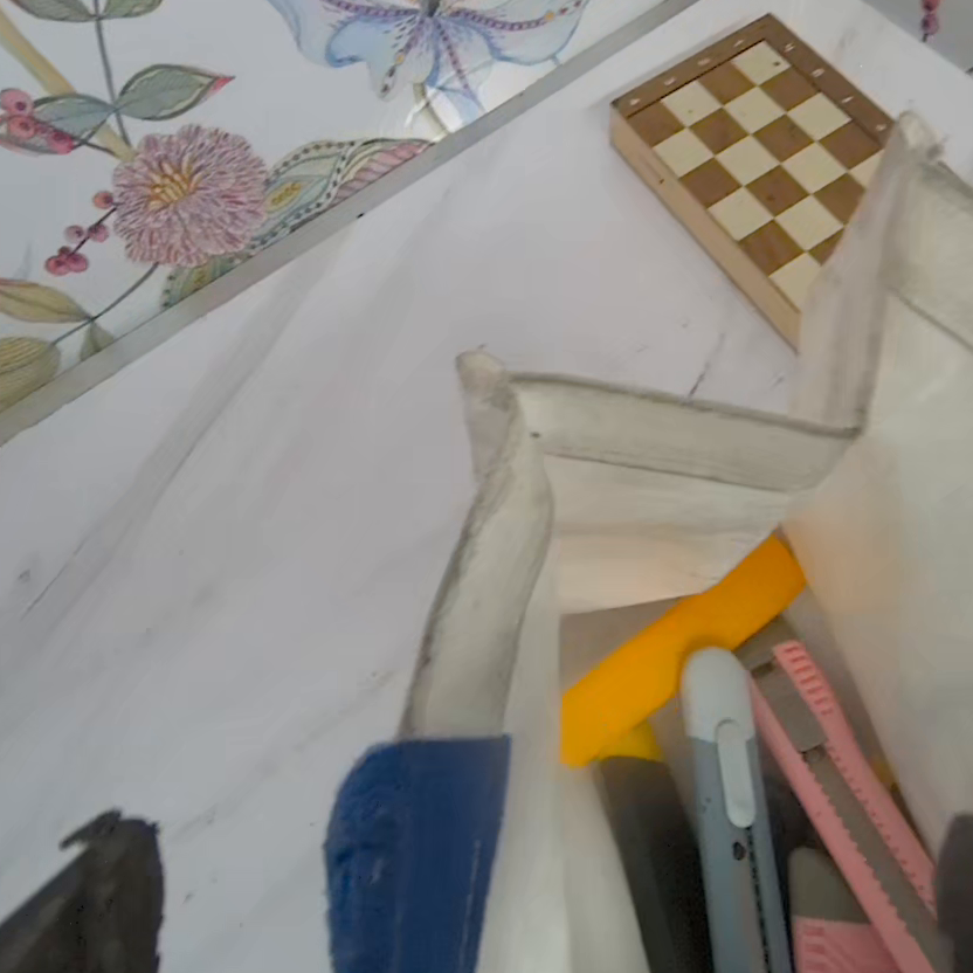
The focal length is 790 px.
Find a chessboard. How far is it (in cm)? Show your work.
Location: (753, 136)
Edge pixels: (691, 233), (853, 86)
Apparent size = √((853 - 691)² + (233 - 86)²) = 219 px
Actual size ≈ 12.8 cm
Distance from the camera = focal length × actual size / apparent size = 790 × 12.8 / 219 = 46.2 cm
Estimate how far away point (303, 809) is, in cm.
33.9
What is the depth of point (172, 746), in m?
0.355
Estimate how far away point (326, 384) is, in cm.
43.0
